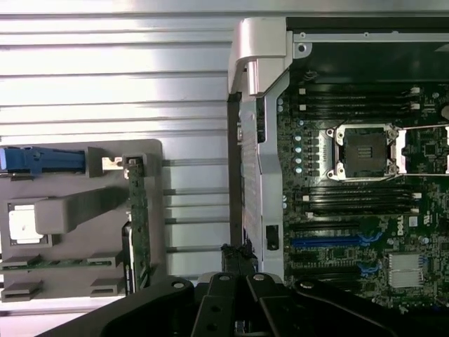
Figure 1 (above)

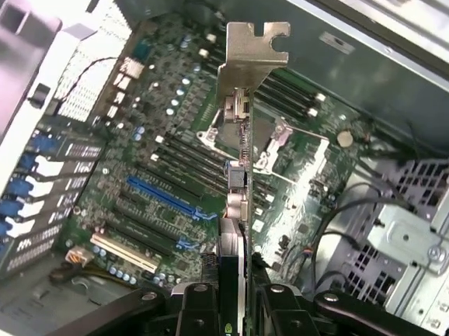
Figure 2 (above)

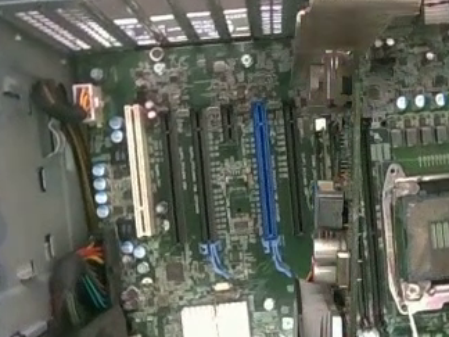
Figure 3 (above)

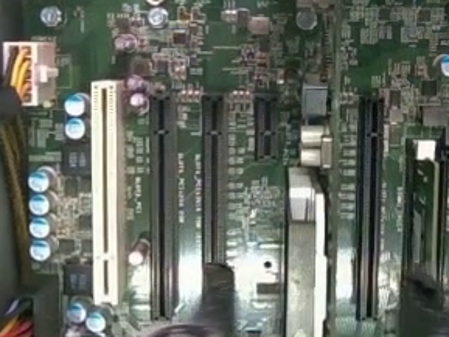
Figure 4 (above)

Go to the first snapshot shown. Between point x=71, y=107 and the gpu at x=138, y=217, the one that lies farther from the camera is point x=71, y=107.
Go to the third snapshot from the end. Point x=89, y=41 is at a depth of 23.1cm.
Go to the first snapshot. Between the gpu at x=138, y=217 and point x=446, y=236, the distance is 40.5cm.
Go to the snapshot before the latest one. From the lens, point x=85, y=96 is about 35.4cm away.
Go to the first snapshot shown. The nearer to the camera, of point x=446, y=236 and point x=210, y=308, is point x=210, y=308.
